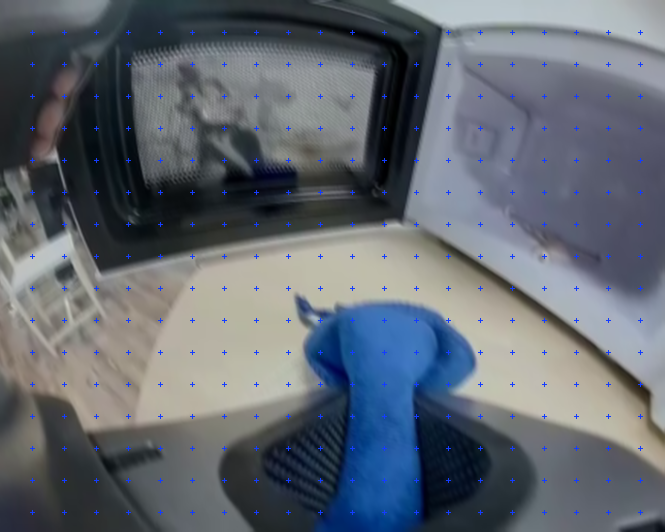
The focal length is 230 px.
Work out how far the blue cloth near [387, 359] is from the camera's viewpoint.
It's roughly 0.089 meters from the lens.

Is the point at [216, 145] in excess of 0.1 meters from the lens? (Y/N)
Y

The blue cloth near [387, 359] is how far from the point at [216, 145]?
It's about 0.215 meters.

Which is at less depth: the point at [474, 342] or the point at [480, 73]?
That's the point at [474, 342].

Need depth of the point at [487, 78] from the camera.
0.199 meters, roughly.

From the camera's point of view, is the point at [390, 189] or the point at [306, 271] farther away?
That would be the point at [390, 189].

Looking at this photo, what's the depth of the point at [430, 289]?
About 0.203 meters from the camera.

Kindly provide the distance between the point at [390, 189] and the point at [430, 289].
Approximately 0.129 meters.

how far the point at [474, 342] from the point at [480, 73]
Looks like 0.304 meters.

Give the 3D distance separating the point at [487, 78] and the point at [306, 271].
My estimate is 0.321 meters.

